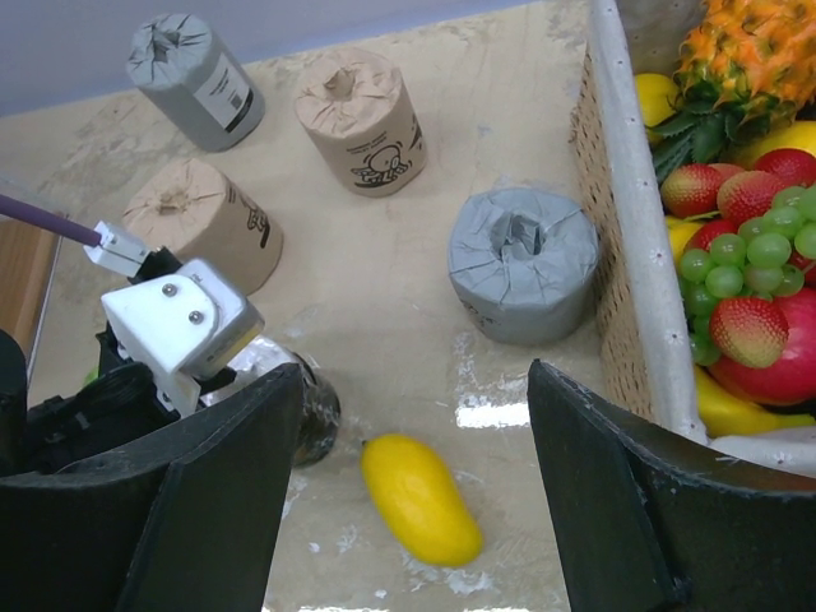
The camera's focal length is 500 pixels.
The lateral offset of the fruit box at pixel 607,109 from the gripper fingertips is 13 cm right.
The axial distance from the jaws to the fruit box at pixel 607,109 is 23 cm.
